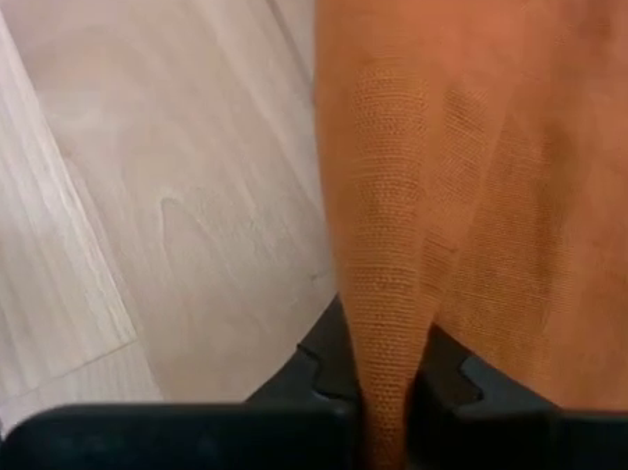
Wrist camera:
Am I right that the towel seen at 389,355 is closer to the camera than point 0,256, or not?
Yep
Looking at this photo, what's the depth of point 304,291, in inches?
4.3
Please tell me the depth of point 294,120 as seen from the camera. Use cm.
11.1
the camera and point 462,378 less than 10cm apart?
Yep
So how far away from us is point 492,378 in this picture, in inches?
2.6
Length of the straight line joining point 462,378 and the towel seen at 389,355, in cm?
1.3
